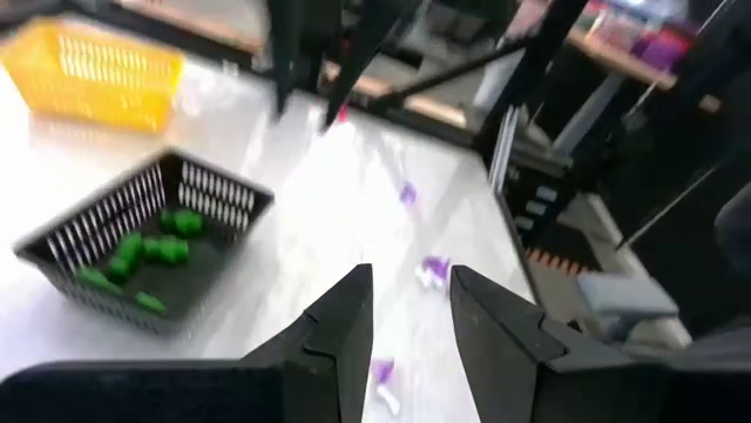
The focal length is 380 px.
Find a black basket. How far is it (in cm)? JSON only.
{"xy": [176, 182], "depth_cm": 36.5}
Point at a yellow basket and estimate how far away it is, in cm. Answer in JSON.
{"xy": [113, 66], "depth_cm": 47.1}
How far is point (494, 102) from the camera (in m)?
0.673
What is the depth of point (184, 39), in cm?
62.4
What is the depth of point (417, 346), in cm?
35.8
